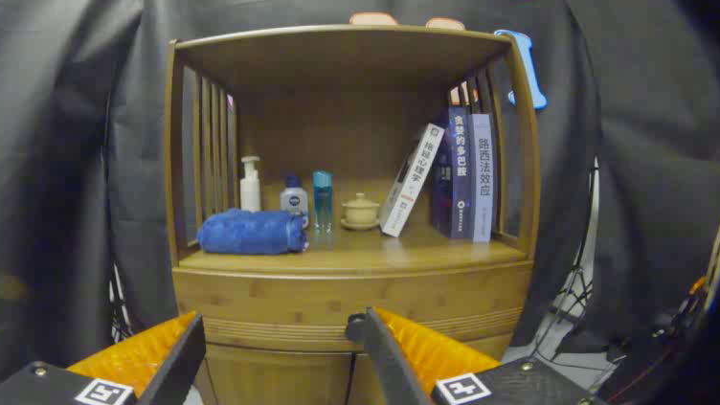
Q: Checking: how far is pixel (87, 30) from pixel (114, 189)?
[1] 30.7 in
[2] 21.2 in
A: 2
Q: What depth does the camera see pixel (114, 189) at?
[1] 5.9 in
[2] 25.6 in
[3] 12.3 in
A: 2
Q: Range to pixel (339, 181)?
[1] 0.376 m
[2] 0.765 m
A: 2
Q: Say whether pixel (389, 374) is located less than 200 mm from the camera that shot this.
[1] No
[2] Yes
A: 2
